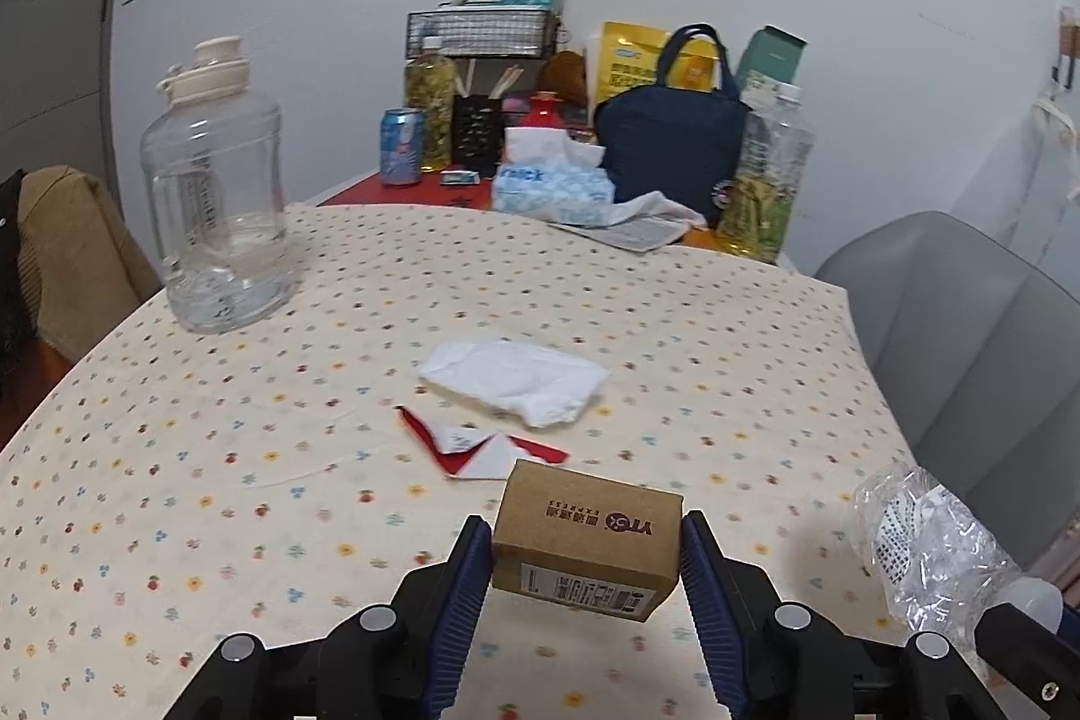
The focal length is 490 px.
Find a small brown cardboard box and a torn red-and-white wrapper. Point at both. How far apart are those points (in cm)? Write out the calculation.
Small brown cardboard box: at (584, 540), depth ≈ 11.2 cm
Torn red-and-white wrapper: at (464, 450), depth ≈ 24.2 cm
Gap in the image plane ≈ 6.0 cm
Depth gap = 24.2 - 11.2 = 13.0 cm
Distance = √(gap in the image plane² + depth gap²) = √(6.0² + 13.0²) = 14.3 cm
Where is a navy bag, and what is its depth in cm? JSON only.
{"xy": [672, 141], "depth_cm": 57.3}
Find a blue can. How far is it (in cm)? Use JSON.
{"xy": [403, 123], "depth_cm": 57.0}
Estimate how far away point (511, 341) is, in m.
0.338
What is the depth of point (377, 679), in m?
0.062
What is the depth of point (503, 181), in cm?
51.0
